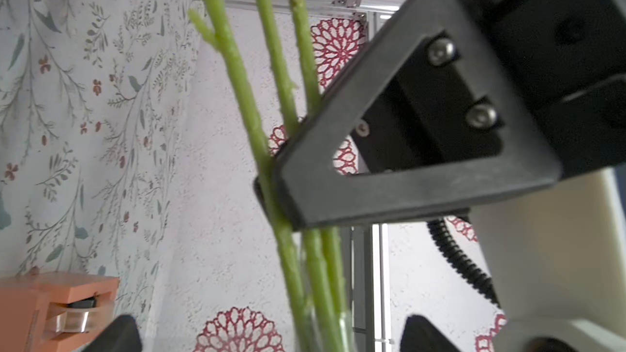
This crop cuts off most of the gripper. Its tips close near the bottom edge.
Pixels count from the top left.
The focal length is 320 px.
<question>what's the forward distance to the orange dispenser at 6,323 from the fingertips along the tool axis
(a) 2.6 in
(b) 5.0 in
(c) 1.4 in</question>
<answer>(a)</answer>
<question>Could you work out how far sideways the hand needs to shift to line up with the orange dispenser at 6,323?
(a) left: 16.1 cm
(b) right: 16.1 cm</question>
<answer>(a)</answer>
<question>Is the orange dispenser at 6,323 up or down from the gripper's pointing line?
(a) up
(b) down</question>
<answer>(b)</answer>
